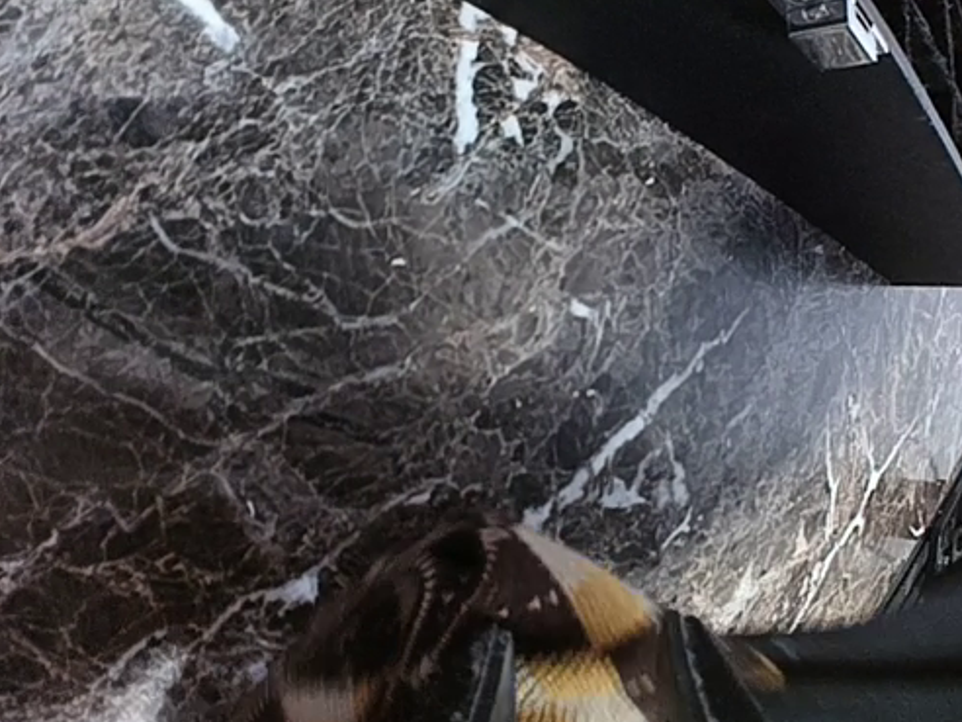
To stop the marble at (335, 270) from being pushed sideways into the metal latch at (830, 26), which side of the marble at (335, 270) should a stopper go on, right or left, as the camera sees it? right
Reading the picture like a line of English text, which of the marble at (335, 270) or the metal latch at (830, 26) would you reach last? the metal latch
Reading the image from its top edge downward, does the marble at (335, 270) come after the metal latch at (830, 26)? yes
